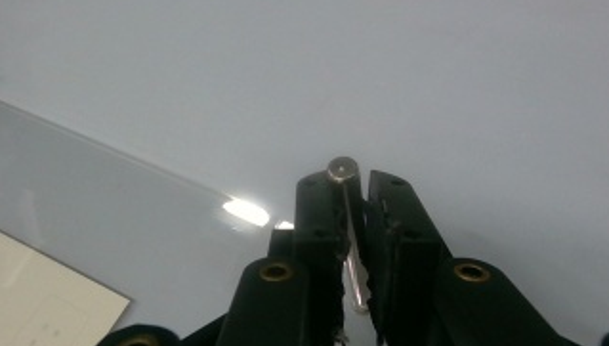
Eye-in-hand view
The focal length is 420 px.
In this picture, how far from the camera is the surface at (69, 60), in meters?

0.271 m or so.

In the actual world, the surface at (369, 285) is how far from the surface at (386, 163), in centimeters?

Estimated: 8.4 cm.

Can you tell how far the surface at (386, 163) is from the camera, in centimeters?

16.6 cm from the camera.

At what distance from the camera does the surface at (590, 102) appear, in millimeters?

About 163 mm from the camera.

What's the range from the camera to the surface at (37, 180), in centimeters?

20.4 cm, roughly.

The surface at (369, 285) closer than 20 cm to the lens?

yes

